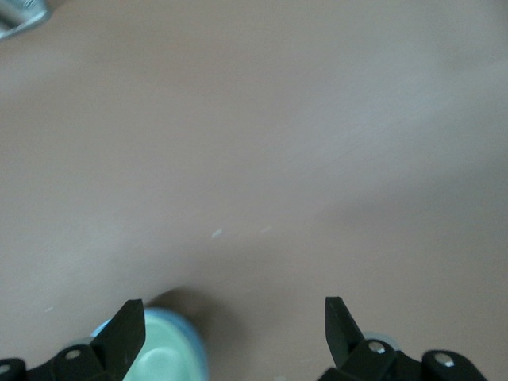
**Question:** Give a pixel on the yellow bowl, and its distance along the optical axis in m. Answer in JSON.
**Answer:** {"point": null, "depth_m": null}

**Question:** How would the gripper need to translate, in its own coordinates, for its tips to touch the green bowl at (163, 360), in m? Answer in JSON. Positive means right and up and forward.
**Answer:** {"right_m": -0.087, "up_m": -0.141, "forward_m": 0.150}

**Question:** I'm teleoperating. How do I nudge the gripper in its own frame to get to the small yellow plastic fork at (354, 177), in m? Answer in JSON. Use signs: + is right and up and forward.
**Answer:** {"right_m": null, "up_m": null, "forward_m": null}

